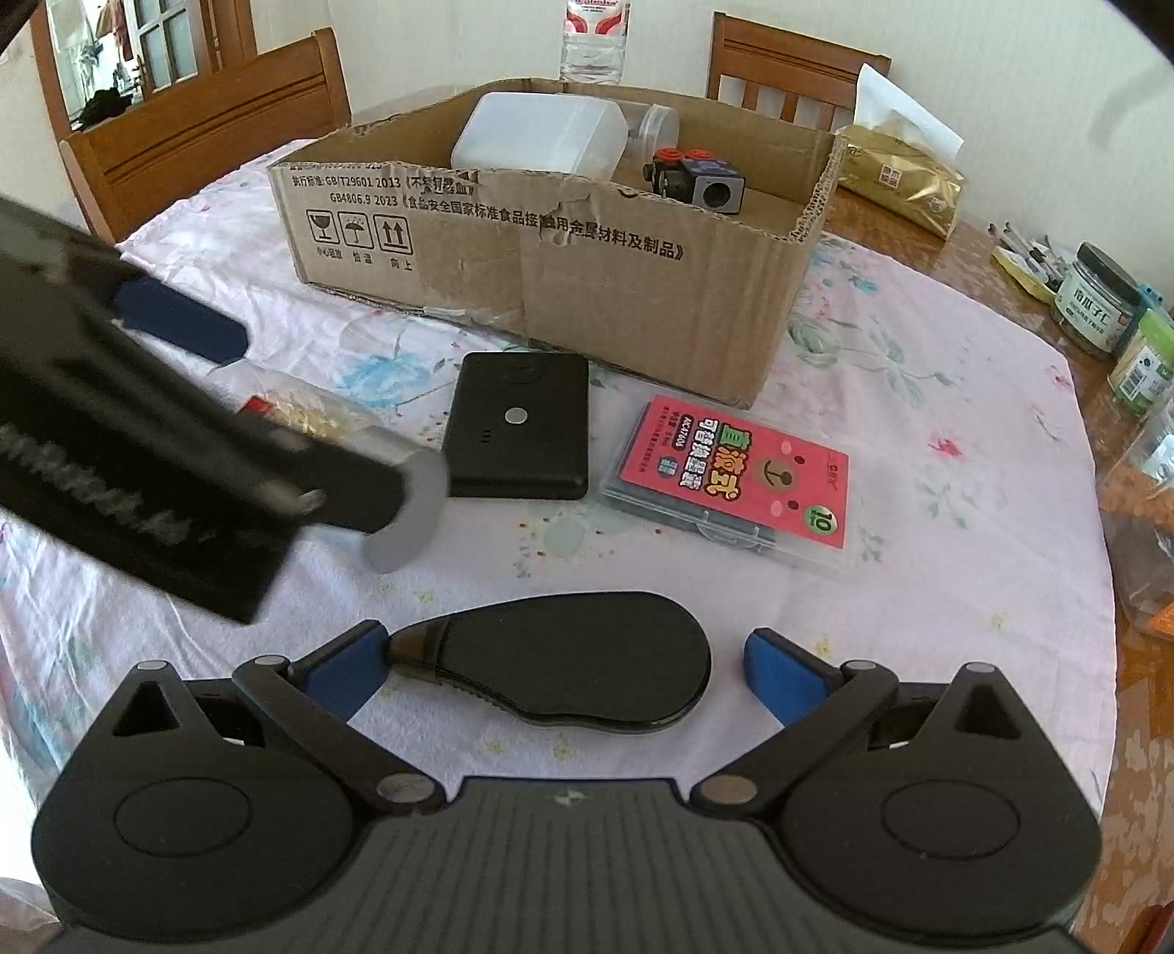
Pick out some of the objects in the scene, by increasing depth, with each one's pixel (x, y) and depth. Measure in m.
- black oval case: [613, 662], 0.132 m
- cardboard box: [618, 273], 0.176 m
- black rectangular device: [517, 426], 0.188 m
- white plastic container: [586, 136], 0.233 m
- white plastic container: [651, 128], 0.294 m
- gold tissue pack: [888, 172], 0.351 m

